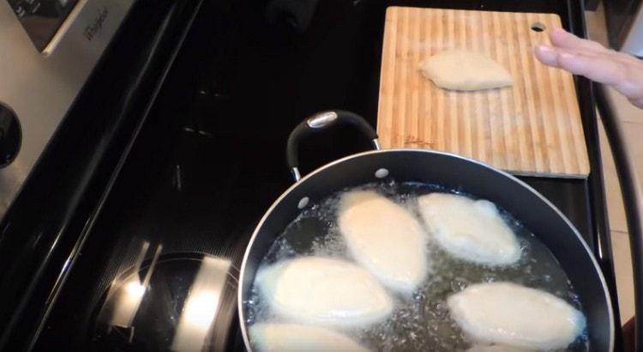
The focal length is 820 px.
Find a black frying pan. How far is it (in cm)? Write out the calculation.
Position in the image: (434, 175)
Edge pixels: (295, 178), (591, 252)
Size in the image = √((591 − 295)² + (252 − 178)²) = 305 px
Actual size ≈ 26.7 cm
Distance from the camera = focal length × actual size / size in the image = 820 × 26.7 / 305 = 71.8 cm
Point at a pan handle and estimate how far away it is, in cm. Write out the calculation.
Position in the image: (321, 125)
Edge pixels: (286, 148), (363, 118)
Size in the image = √((363 − 286)² + (148 − 118)²) = 83 px
Actual size ≈ 7.3 cm
Distance from the camera = focal length × actual size / size in the image = 820 × 7.3 / 83 = 72.1 cm
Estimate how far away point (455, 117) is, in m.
0.836
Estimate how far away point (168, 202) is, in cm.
75.4
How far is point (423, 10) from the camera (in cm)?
93.2
